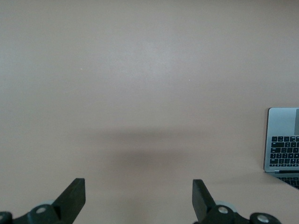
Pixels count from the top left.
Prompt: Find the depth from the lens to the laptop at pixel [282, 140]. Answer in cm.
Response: 57

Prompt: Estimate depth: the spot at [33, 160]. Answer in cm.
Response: 59

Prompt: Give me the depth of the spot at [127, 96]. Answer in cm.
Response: 56

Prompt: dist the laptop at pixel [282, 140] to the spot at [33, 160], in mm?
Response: 803

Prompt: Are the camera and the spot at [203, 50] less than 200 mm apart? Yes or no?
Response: No.

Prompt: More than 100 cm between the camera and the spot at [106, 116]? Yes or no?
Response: No.

